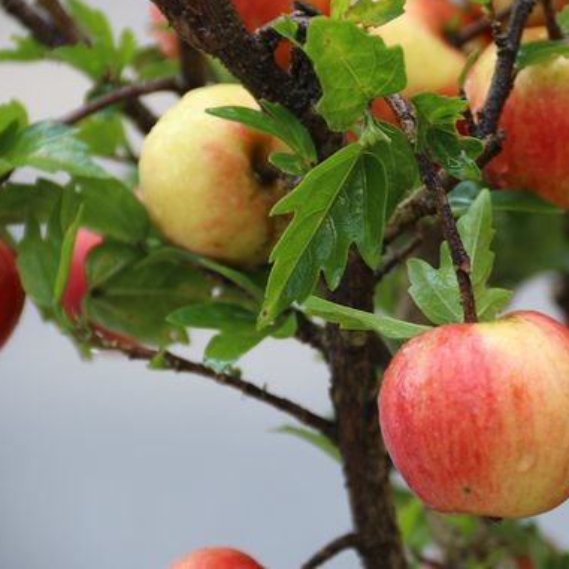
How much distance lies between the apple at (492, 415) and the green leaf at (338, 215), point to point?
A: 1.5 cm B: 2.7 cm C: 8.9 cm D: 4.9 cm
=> C: 8.9 cm
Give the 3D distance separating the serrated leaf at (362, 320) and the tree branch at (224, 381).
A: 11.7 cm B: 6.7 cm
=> A: 11.7 cm
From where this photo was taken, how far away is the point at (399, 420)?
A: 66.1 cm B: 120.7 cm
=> A: 66.1 cm
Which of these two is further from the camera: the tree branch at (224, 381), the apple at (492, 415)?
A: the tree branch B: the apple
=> A: the tree branch
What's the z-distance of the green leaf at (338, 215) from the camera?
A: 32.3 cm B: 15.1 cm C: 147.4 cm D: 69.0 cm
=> D: 69.0 cm
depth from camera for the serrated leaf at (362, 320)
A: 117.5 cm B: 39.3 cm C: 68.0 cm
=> C: 68.0 cm
